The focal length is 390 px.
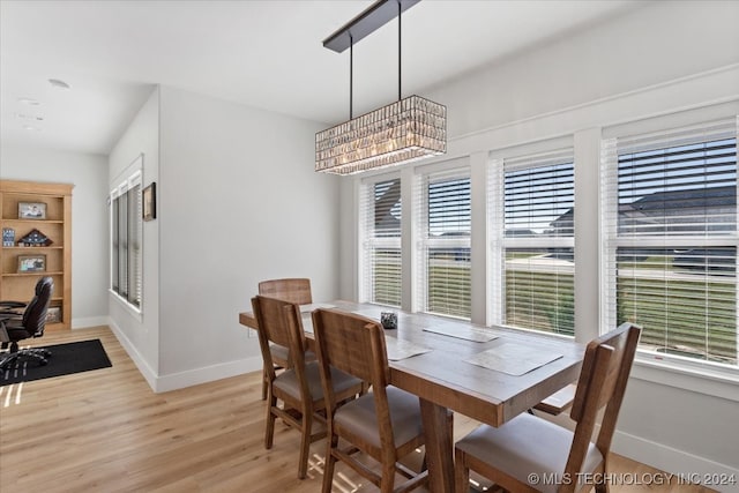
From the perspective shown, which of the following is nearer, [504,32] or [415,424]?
[415,424]

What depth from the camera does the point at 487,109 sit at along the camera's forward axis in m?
3.09

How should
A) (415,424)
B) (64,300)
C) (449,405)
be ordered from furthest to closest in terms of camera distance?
(64,300) → (415,424) → (449,405)

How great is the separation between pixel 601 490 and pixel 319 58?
308 cm

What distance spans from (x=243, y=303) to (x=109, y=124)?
8.92 feet

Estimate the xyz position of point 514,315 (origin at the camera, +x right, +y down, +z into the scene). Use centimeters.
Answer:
(113, 54, 304)

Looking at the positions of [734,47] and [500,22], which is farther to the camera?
[500,22]

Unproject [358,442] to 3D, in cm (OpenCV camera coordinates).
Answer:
(-5, 89, 177)

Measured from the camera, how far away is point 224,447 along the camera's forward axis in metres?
2.48

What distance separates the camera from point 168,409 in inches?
120

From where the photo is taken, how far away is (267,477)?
7.11ft

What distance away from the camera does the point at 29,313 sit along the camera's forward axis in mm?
3908

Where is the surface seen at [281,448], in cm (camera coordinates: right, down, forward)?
(-56, 129, 247)

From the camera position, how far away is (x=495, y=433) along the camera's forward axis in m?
1.65

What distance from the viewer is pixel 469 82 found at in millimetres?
3227

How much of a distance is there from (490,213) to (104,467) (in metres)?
3.07

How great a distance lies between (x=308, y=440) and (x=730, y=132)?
2.80 metres

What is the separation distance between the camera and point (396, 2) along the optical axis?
208cm

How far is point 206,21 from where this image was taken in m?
2.43

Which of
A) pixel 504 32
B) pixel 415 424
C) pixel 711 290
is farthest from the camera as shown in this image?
pixel 504 32

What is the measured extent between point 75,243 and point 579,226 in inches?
265

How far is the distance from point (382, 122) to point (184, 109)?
88.4 inches

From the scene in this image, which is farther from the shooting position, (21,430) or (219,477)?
(21,430)
